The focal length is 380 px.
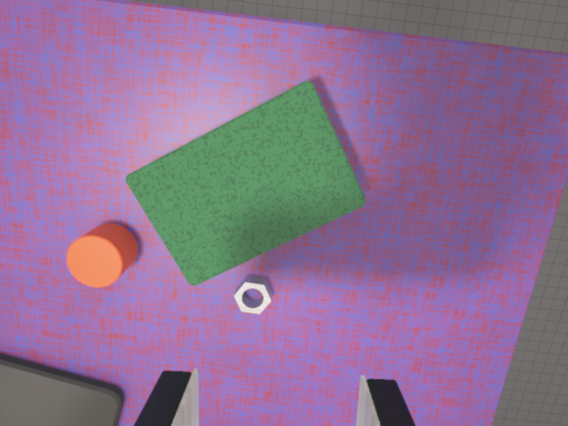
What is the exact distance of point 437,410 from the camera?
0.258 metres

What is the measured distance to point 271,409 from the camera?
0.259 meters

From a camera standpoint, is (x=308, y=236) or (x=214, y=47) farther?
(x=308, y=236)

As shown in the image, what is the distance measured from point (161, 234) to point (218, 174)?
4.4 centimetres

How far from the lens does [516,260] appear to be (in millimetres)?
230

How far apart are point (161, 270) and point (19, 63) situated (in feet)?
0.443

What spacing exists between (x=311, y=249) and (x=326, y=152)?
0.067 metres

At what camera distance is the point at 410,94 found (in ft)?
0.673

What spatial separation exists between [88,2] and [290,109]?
4.68 inches

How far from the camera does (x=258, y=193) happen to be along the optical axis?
0.191 meters

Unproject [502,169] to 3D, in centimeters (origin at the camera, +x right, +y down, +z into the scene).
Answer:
(12.3, -2.5, 21.5)

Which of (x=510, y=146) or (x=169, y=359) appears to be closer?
(x=510, y=146)

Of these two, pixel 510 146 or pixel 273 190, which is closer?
pixel 273 190

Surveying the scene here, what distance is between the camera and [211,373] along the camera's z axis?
0.825ft

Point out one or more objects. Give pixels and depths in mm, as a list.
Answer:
- nut (249, 303): 233 mm
- sponge (248, 185): 190 mm
- cylinder (101, 255): 205 mm

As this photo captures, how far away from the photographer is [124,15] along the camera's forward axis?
7.71 inches

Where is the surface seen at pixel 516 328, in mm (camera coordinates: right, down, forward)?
(147, 73, 242)

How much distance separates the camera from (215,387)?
254 mm
